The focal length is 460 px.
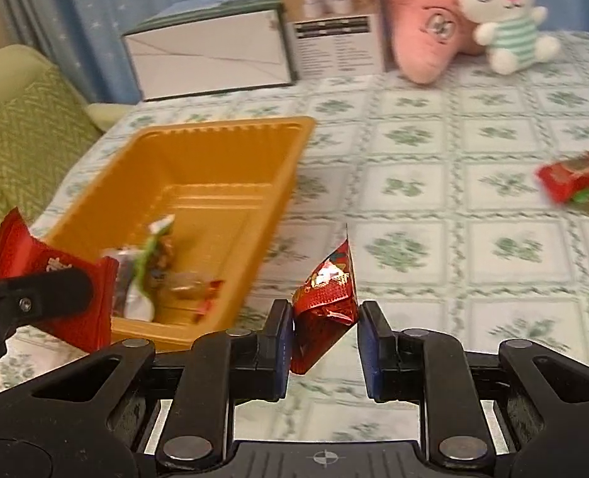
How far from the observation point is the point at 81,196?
1.430 feet

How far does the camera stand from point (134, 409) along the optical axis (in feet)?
0.255

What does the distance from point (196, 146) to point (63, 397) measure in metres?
0.451

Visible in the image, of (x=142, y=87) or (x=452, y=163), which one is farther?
(x=142, y=87)

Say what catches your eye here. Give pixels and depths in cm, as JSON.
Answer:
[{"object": "small shiny red packet", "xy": [324, 300], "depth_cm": 14.0}]

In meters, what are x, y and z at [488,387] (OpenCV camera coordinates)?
(0.039, 0.031, 0.087)

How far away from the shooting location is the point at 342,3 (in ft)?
1.978

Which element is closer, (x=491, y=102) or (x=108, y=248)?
(x=108, y=248)

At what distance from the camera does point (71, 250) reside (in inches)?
16.06

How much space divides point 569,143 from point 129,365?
0.490 m

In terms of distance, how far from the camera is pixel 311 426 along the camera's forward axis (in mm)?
284

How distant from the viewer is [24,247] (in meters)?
0.177

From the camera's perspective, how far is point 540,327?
293 mm

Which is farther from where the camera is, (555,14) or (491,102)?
(555,14)

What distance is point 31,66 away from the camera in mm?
1287

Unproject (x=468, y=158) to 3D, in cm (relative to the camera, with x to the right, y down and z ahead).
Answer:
(17.7, -8.1, 45.2)

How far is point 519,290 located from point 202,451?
0.317m

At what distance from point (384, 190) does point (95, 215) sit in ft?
0.942
